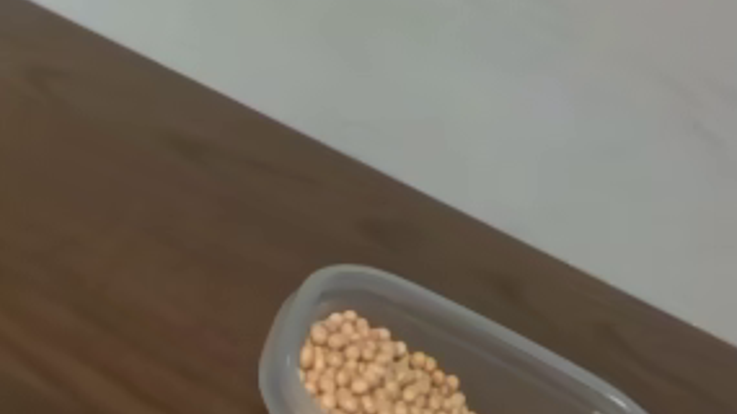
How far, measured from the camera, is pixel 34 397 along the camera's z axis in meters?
0.300

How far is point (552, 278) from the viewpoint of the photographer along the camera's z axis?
59.5cm

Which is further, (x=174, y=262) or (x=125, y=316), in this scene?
(x=174, y=262)

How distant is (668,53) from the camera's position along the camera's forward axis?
22.31 inches

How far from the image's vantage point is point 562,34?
57.0 cm

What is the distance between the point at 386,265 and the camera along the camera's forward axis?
1.661 feet

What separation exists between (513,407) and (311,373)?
10.1 cm

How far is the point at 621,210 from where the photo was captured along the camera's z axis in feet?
2.012

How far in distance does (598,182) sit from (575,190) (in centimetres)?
1.6

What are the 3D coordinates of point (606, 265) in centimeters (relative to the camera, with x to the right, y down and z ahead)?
(16.6, 4.3, 63.1)

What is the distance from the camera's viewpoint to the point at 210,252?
1.428 ft

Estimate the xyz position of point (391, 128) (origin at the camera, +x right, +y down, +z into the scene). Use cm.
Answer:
(1.4, -5.5, 61.1)

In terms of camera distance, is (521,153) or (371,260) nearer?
(371,260)

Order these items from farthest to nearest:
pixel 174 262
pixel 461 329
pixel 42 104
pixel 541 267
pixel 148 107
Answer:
pixel 541 267 → pixel 148 107 → pixel 42 104 → pixel 174 262 → pixel 461 329

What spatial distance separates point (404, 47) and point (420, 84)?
27mm

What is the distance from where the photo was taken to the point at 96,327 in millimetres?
347

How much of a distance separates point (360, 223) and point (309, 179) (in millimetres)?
49

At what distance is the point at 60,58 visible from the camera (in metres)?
0.556

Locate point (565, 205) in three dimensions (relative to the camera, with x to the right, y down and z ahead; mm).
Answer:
(134, 0, 617)

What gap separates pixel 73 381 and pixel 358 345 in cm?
11.3

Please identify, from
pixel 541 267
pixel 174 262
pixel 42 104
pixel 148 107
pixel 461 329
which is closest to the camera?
pixel 461 329

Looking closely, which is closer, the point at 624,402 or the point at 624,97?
the point at 624,402

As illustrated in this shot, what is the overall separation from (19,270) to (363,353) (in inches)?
6.34
